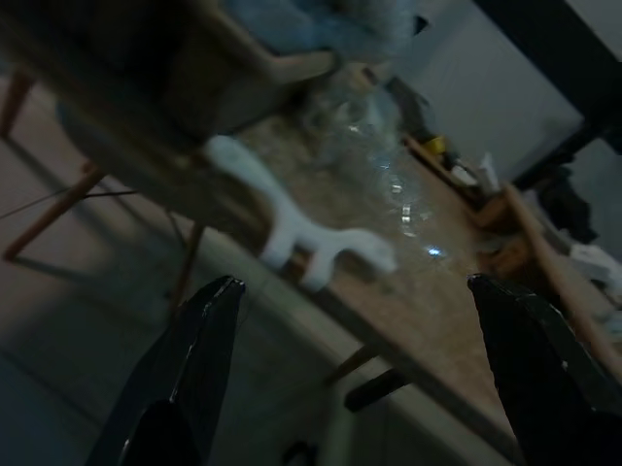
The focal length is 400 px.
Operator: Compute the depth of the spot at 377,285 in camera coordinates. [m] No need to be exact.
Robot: 0.25 m.
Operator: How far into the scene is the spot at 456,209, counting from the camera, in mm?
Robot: 451 mm from the camera.
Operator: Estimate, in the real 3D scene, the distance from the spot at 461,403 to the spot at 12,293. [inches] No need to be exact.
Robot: I get 36 in.
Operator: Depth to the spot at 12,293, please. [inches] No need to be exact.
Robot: The spot at 12,293 sits about 32 in away.
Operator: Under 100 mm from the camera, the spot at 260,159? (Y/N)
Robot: N
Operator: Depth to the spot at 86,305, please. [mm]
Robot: It's roughly 880 mm from the lens.
